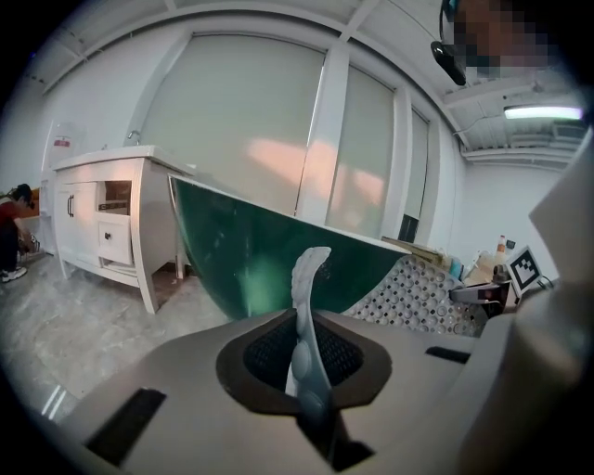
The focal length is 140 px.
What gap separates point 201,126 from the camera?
82.6 cm

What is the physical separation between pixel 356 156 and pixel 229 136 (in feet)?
3.874

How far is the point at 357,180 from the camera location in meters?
1.290

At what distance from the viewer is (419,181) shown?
1549 millimetres

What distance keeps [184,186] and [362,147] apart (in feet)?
5.139

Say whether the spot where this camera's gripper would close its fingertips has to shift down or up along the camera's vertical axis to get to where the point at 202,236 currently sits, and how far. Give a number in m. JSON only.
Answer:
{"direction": "up", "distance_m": 0.058}

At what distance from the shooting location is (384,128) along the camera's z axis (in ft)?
4.017

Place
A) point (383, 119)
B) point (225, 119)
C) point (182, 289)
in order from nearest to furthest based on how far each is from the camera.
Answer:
point (182, 289)
point (225, 119)
point (383, 119)

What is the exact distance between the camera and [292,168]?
1.108 metres

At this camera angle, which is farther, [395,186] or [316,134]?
[395,186]

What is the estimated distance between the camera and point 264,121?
0.952 m

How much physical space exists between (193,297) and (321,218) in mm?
1076

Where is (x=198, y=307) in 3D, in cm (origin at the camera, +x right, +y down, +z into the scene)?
(-56.8, 40.0, 65.4)

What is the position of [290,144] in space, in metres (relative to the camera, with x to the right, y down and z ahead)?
(-0.063, -0.793, 1.054)

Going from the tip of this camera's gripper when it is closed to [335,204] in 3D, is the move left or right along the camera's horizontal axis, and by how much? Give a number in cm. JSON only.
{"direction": "right", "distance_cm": 35.4}

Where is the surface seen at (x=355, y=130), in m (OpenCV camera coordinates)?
(0.585, -1.098, 1.160)

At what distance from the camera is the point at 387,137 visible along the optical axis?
125.7cm

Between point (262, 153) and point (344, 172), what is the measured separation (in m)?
0.775

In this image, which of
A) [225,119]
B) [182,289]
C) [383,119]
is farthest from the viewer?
[383,119]

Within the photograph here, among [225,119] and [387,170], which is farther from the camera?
[387,170]

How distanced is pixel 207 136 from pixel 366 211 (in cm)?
163.4

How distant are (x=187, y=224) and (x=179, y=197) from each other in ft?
0.242

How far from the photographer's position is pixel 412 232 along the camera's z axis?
180.3cm

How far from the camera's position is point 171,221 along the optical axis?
704 mm

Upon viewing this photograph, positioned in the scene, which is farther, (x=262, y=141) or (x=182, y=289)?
(x=262, y=141)

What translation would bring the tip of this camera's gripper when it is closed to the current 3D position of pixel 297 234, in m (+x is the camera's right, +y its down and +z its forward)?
(-0.008, -0.062, 0.215)

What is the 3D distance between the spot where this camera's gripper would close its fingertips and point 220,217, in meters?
0.264
